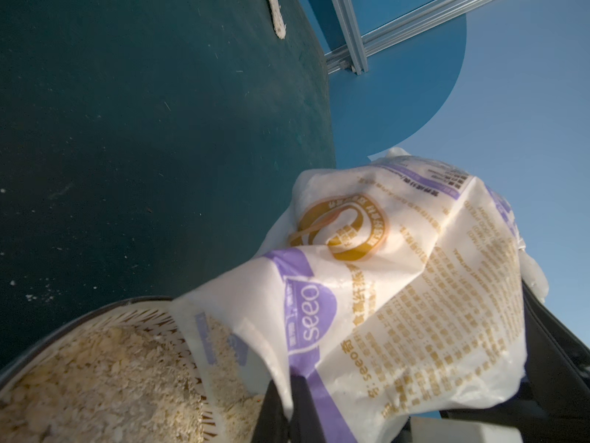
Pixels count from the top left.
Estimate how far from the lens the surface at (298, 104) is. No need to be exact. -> The surface at (298, 104) sits about 45 centimetres away.
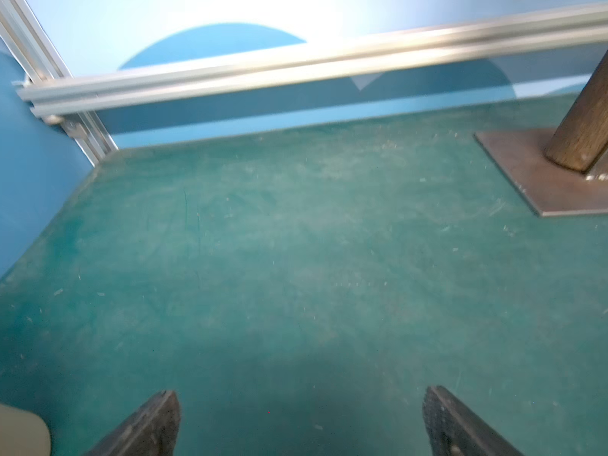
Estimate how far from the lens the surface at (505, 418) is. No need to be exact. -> The surface at (505, 418) sits about 13 centimetres away.
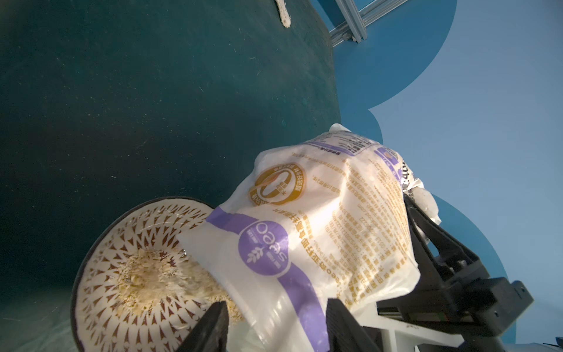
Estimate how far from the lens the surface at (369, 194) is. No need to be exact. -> The surface at (369, 194) sits about 12 centimetres away.
